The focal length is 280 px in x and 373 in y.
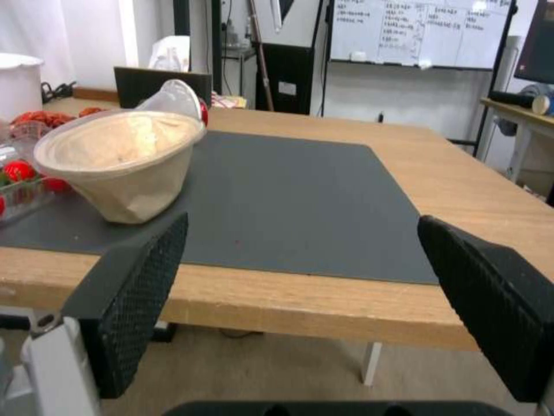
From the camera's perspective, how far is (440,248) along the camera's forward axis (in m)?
0.106

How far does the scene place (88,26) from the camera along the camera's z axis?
731 millimetres

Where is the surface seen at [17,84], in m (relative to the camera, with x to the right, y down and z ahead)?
(-0.442, -0.160, 0.468)

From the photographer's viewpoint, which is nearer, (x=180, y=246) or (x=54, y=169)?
(x=180, y=246)

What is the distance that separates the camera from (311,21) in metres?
2.501

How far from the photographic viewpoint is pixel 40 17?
751 mm

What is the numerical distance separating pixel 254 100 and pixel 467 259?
2.797m

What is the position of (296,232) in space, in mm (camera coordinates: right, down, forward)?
(20, 20, 315)

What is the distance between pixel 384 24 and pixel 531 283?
2668 mm

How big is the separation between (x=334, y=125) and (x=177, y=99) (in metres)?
0.430

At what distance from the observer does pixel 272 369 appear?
3.519 feet

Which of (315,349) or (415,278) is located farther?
(315,349)

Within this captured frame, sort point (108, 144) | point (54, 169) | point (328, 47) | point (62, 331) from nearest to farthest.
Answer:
1. point (62, 331)
2. point (54, 169)
3. point (108, 144)
4. point (328, 47)

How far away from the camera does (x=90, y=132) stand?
13.08 inches

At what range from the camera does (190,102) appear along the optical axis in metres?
0.476

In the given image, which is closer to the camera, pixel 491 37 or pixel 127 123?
pixel 127 123

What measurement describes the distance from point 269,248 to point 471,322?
0.689 ft

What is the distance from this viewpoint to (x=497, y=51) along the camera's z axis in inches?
98.22

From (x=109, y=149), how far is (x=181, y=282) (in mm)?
195

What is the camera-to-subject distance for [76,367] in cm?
5.5

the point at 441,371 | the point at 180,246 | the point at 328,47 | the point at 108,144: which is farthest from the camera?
the point at 328,47

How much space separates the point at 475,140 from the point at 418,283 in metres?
3.250

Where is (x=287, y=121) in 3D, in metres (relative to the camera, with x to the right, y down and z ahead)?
(0.023, -0.175, 0.741)
